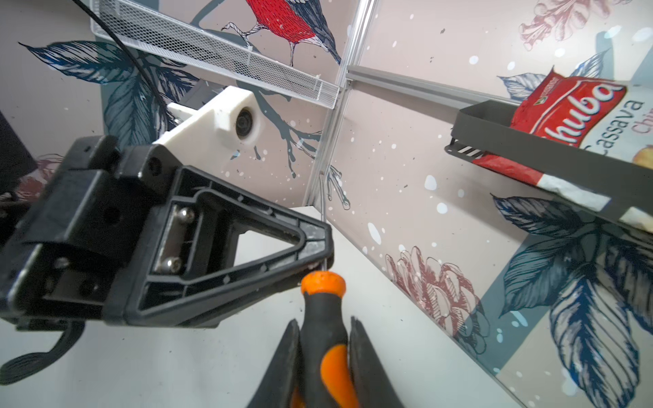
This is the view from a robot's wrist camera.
Camera distance of point (73, 88)?
1: 0.806 metres 2: 0.564 metres 3: 0.277 metres 4: 0.395 metres
Answer: 4
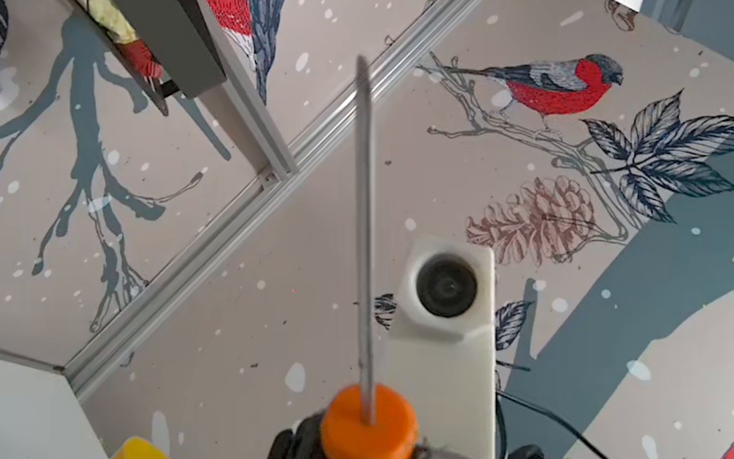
Camera distance of point (398, 62)?
1: 3.270 metres 2: 0.937 metres 3: 1.750 metres
Answer: 2
